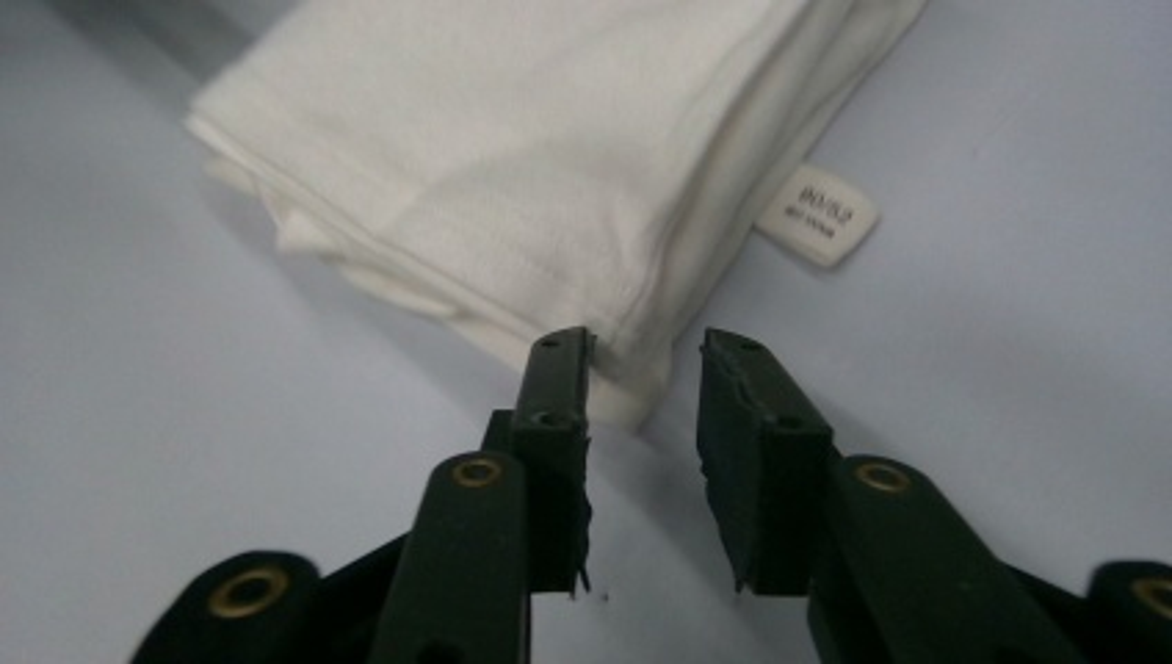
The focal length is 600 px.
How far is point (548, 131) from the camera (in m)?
0.10
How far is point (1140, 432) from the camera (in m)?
0.11
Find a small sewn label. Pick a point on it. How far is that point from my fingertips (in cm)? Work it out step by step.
Where the fingertips would meet: pixel (632, 367), depth ≈ 11.2 cm
Small sewn label: pixel (819, 214), depth ≈ 13.7 cm
Forward = object depth - fingertip depth = 13.7 - 11.2 = 2.5 cm
Right of the fingertips ≈ 4.4 cm
Down from the fingertips ≈ -3.3 cm
Distance = sqrt(forward^2 + right^2 + down^2) = sqrt(2.5^2 + 4.4^2 + (-3.3)^2) = 6.0 cm
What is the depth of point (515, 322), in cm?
9.7
